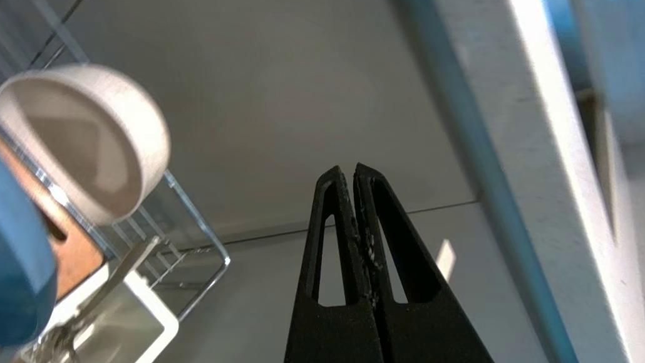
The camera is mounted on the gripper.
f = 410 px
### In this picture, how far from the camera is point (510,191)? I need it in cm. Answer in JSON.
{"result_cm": 30.2}

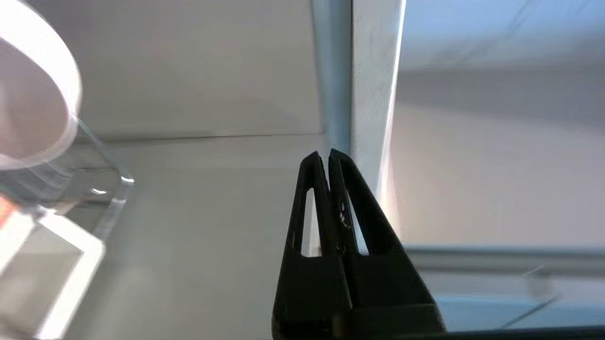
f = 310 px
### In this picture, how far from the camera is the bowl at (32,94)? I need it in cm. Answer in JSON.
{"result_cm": 18.1}

